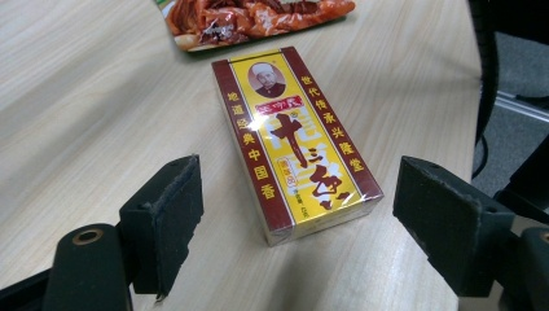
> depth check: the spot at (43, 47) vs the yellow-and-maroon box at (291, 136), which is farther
spot at (43, 47)
